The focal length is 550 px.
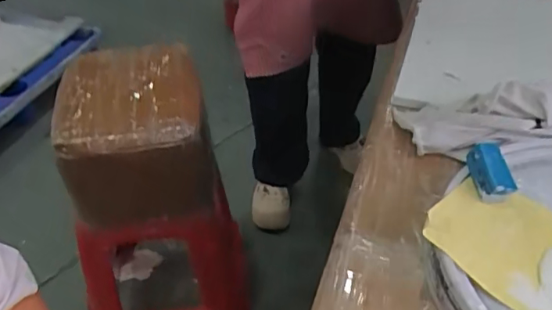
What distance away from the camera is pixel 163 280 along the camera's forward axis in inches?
58.24

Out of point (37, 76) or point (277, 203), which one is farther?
point (37, 76)

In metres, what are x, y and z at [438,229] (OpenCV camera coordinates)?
(0.137, 0.063, 0.464)

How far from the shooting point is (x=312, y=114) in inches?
71.62

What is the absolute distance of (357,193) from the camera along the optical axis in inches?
22.46

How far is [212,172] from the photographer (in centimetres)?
106.1

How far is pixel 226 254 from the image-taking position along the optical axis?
1.161 meters

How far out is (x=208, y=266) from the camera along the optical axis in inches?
45.74

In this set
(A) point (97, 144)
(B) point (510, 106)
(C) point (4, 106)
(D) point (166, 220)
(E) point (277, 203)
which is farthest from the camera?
(C) point (4, 106)

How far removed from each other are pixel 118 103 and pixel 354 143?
0.903m

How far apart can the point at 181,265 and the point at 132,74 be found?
0.622 m

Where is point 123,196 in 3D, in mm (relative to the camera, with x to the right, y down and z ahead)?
(-283, 76, 1009)

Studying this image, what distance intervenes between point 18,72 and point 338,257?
1870 millimetres

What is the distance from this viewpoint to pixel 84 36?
2069 millimetres

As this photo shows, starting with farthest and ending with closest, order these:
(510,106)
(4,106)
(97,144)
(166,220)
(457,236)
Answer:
(4,106)
(166,220)
(97,144)
(510,106)
(457,236)

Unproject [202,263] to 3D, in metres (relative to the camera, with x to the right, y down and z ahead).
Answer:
(-0.155, 0.230, 1.161)

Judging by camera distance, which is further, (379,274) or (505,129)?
(505,129)

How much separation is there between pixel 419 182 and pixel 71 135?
0.585 metres

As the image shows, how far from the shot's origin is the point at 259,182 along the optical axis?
1589 millimetres

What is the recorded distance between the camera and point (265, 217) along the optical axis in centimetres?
157.3

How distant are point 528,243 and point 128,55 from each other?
0.847 meters

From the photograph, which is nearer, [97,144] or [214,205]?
[97,144]

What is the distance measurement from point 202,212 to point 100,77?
0.322 meters
